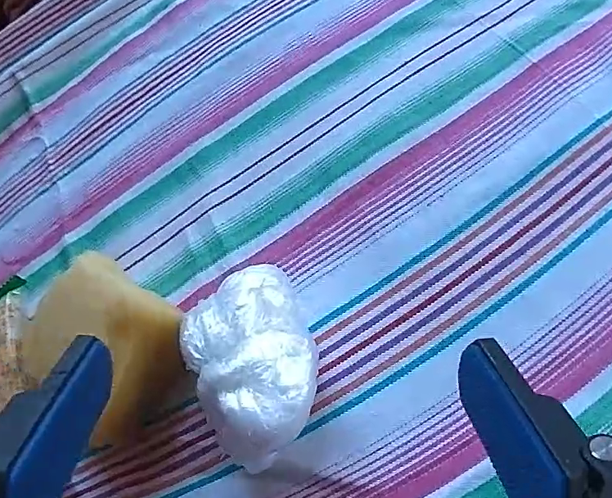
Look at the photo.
Next: the surface at 17,33 or the surface at 177,405, which is closer to the camera?
Answer: the surface at 177,405
Is the surface at 76,228 in front of the surface at 4,147, as seen from the camera?
Answer: yes
What is the depth value of the surface at 448,480?
Answer: ~14.0 centimeters
Find the depth of the surface at 573,453.
Answer: ~7.3 centimeters
How far does the camera sit from the surface at 138,115?
Answer: ~25.1 centimeters
